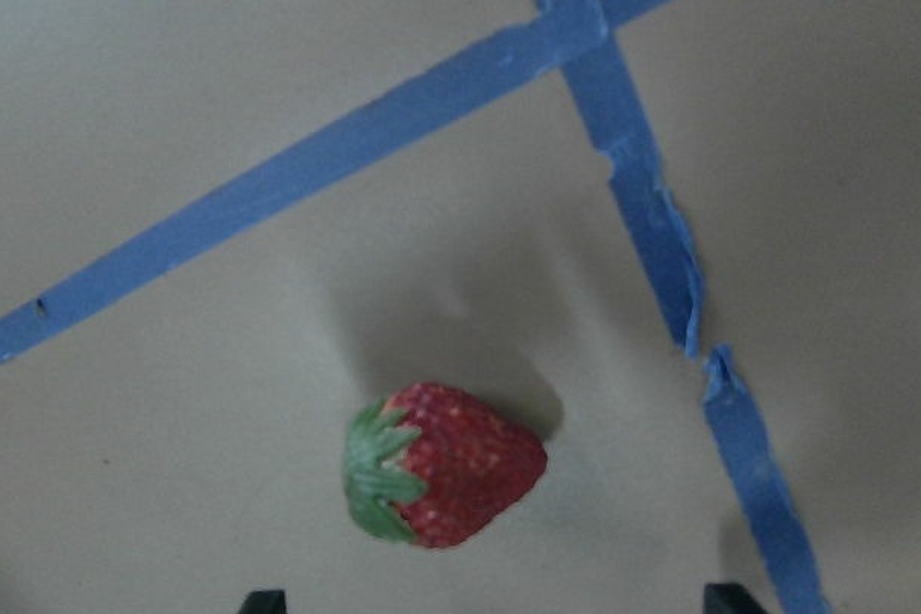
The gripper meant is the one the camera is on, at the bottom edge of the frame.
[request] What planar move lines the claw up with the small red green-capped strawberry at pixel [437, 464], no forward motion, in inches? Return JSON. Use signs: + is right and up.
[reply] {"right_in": -0.5, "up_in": 1.5}
